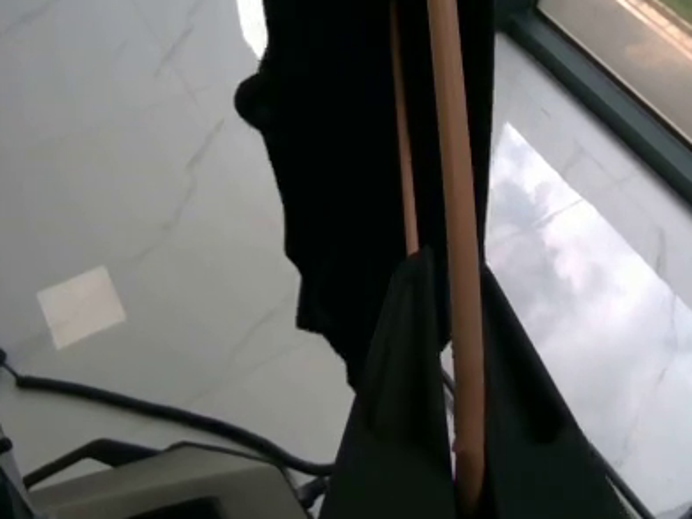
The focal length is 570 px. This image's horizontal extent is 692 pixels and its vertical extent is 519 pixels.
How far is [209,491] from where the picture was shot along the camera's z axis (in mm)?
789

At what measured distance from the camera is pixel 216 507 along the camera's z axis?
782mm

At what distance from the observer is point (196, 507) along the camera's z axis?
0.78 m

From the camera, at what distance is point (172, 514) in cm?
78.1

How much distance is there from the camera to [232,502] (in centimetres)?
78.5

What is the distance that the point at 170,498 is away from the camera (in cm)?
78.6
